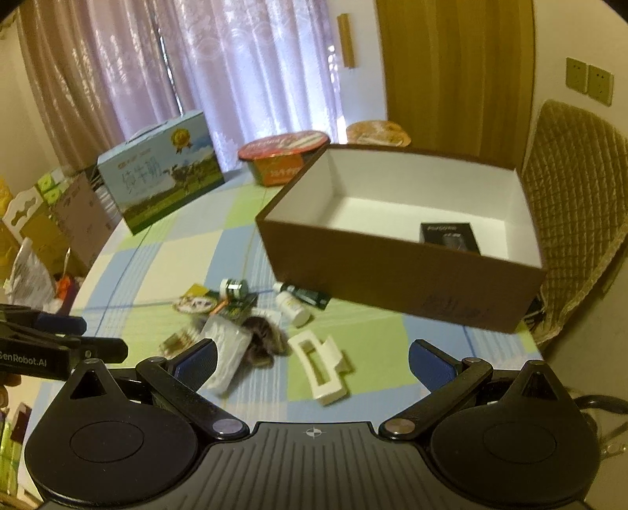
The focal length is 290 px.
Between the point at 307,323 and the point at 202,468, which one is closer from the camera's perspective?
the point at 202,468

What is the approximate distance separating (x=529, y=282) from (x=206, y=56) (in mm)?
1562

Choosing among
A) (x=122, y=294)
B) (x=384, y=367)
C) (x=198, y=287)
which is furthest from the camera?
(x=122, y=294)

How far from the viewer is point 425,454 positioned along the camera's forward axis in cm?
4.7

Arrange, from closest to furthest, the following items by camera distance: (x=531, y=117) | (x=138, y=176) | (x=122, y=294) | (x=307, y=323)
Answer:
(x=307, y=323) < (x=122, y=294) < (x=138, y=176) < (x=531, y=117)

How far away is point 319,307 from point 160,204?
0.48 m

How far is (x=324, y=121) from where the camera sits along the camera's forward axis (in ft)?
4.53

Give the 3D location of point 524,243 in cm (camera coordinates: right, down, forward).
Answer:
(27.6, -3.7, 31.1)

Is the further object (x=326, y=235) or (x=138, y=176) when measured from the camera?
(x=138, y=176)

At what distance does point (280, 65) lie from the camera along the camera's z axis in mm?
1162

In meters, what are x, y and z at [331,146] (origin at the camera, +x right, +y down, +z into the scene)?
(0.033, -0.224, 0.494)

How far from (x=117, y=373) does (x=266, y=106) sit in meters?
1.51

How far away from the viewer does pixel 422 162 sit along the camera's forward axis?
1.442 feet

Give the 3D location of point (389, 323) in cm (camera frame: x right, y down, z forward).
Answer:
(9.5, 6.5, 35.3)

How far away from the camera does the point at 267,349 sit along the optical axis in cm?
33.6

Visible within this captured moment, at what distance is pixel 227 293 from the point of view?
395 mm

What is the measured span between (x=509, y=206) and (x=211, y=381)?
1.699 ft

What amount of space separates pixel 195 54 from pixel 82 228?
1000mm

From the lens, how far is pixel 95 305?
465mm

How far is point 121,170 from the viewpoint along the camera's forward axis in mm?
509

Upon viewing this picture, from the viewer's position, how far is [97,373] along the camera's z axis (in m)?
0.07

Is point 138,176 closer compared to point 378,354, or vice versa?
point 378,354

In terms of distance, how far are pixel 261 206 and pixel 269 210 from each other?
0.23 metres
